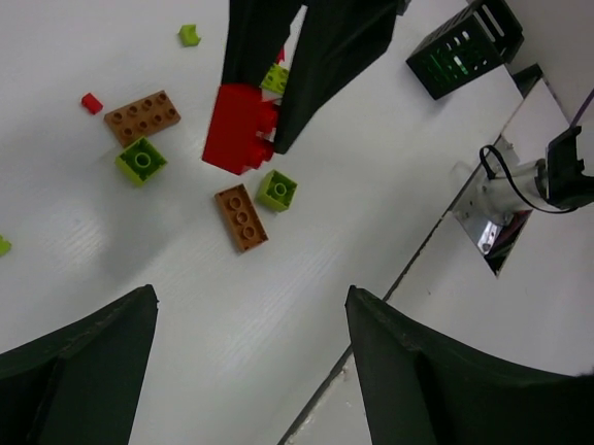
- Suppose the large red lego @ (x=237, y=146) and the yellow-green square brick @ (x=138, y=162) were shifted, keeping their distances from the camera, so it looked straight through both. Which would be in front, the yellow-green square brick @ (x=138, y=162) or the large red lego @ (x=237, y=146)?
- The large red lego
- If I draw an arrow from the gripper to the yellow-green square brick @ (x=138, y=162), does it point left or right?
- Left
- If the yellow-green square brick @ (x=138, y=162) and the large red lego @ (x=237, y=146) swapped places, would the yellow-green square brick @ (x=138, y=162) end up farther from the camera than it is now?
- No
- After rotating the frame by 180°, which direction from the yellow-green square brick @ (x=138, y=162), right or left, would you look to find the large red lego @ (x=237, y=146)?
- Left
